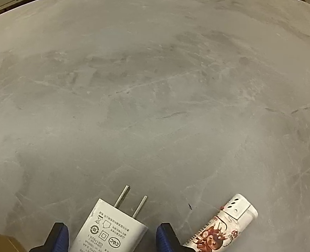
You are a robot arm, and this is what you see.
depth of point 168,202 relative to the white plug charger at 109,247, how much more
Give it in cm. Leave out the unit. 3.0
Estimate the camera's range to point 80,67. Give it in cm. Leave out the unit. 20.0
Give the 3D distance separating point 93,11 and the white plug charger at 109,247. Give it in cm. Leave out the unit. 27.9
